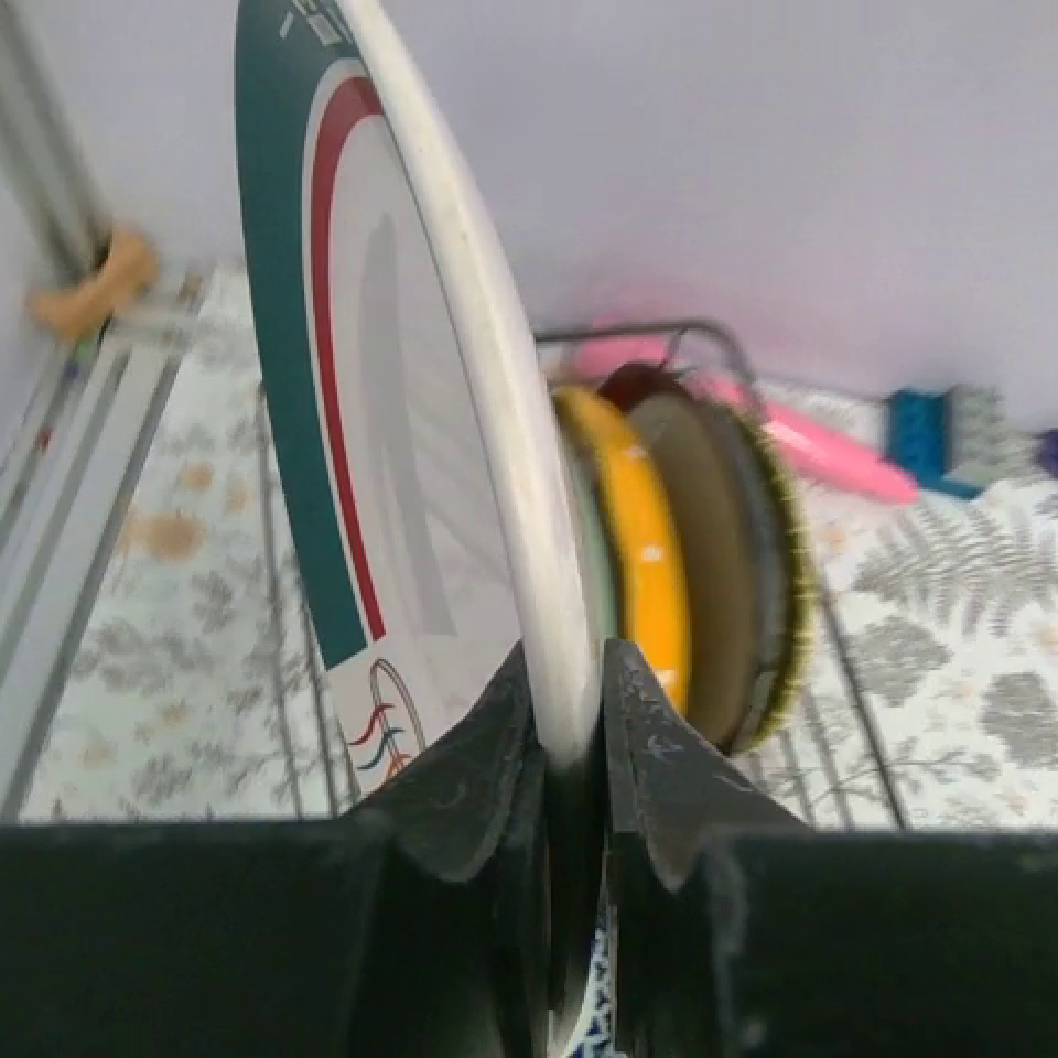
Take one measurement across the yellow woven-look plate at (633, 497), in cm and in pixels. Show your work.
Real size ≈ 13.5 cm
Edges: (593, 394), (686, 700)
Size in pixels = sqrt((686 - 593)^2 + (700 - 394)^2) = 320 px
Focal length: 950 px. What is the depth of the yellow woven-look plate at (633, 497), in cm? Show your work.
Distance = focal length * real size / size in pixels = 950 * 13.5 / 320 = 40.1 cm
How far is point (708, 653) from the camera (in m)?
0.39
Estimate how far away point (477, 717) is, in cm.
10.6
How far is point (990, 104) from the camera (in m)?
0.44
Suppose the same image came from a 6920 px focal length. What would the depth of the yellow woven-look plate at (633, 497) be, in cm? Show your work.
Distance = focal length * real size / size in pixels = 6920 * 13.5 / 320 = 291.9 cm
